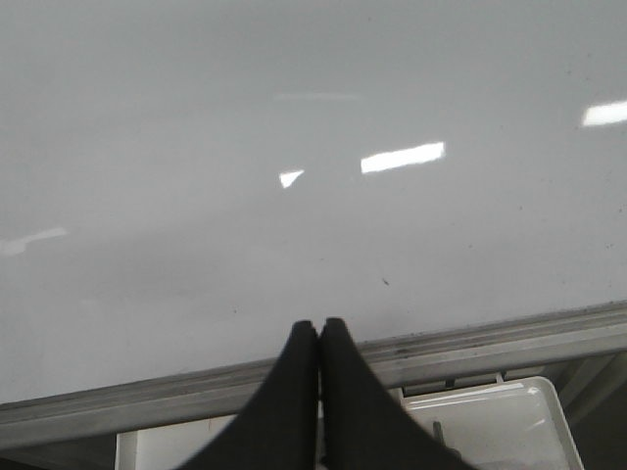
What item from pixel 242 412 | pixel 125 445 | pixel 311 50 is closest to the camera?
pixel 242 412

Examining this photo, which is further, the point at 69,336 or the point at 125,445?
the point at 125,445

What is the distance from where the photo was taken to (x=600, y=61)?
16.6 cm

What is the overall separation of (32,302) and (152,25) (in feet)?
0.383

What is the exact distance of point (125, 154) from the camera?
17.7 cm

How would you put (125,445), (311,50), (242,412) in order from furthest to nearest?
(125,445), (311,50), (242,412)

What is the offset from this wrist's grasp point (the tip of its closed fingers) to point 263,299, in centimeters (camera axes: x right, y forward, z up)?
(-2.2, 7.1, 0.3)

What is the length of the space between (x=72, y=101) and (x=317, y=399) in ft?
0.476

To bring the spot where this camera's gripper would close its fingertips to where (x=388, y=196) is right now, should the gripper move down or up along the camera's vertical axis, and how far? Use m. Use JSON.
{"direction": "up", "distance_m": 0.042}

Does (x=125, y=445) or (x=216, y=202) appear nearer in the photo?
(x=216, y=202)

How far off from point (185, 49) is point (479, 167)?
11.2 centimetres

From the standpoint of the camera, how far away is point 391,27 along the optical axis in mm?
165

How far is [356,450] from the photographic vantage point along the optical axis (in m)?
0.063

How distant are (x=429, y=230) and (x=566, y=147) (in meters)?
0.056

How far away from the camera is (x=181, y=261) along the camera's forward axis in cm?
18.6

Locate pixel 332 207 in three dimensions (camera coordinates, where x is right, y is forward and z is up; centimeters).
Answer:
(0.6, 17.9, 0.7)

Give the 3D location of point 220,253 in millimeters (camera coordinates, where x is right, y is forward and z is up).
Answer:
(-37, 184, -11)

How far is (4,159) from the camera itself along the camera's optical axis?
0.590 ft

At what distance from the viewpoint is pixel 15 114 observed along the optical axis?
0.577 feet

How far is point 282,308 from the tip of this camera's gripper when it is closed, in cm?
7.3

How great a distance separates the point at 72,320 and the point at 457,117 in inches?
6.60

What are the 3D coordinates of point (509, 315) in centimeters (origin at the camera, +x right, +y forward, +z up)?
(7.4, 18.7, -3.5)

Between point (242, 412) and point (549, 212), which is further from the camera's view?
point (549, 212)

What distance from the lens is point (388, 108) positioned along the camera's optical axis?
0.171 metres

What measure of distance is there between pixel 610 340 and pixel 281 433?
163 mm

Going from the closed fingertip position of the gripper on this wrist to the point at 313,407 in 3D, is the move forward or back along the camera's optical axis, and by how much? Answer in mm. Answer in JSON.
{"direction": "back", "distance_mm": 38}

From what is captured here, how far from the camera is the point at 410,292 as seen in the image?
0.186 meters
